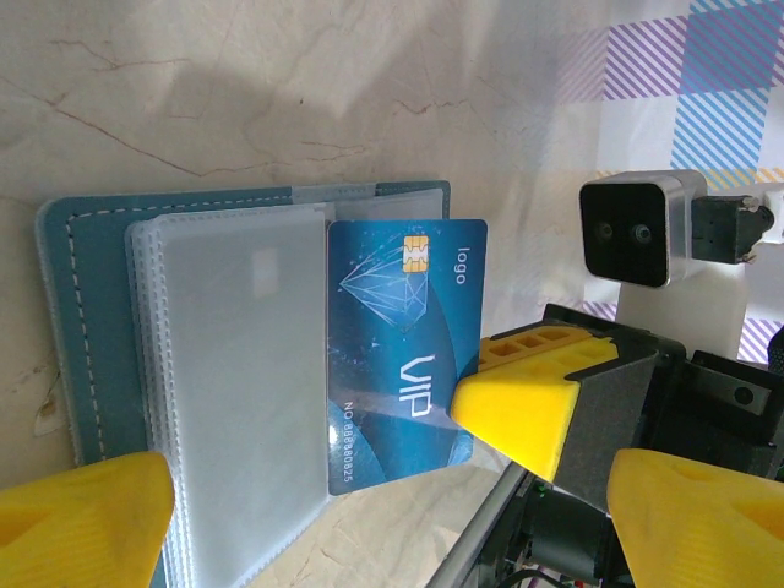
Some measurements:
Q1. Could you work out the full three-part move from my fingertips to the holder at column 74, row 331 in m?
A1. 0.055 meters to the left, 0.030 meters up and 0.005 meters forward

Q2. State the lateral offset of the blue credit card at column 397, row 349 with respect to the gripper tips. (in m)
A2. 0.003 meters to the right

